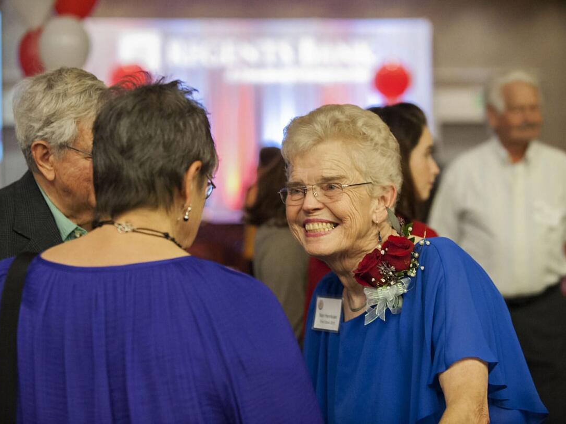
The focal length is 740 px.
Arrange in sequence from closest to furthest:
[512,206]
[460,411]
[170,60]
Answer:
[460,411] < [512,206] < [170,60]

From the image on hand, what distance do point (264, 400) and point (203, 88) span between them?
778 cm

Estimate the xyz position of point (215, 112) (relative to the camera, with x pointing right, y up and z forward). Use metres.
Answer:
(-0.81, 1.20, 8.85)

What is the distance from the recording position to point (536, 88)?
172 inches

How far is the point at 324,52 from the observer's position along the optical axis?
8.82 metres

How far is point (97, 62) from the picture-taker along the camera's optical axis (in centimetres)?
860

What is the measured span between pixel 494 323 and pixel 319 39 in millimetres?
7331

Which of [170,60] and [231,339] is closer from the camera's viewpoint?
[231,339]

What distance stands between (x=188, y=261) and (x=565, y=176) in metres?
3.37

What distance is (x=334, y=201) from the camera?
6.46 ft

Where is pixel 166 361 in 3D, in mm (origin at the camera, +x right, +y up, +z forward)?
(-204, -263, 1286)

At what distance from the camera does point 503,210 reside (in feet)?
13.5

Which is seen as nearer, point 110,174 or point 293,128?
point 110,174

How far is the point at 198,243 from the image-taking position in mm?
5567

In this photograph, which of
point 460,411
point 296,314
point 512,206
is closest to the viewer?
point 460,411

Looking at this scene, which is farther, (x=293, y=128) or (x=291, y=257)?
(x=291, y=257)

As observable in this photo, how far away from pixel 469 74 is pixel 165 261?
8542 millimetres

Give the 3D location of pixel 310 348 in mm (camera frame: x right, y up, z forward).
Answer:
(84, -411, 2219)

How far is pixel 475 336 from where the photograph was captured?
1.73 m

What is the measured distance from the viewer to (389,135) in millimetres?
2008

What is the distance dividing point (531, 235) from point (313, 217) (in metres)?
2.42

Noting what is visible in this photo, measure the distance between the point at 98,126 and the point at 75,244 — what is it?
23cm

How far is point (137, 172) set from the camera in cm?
135
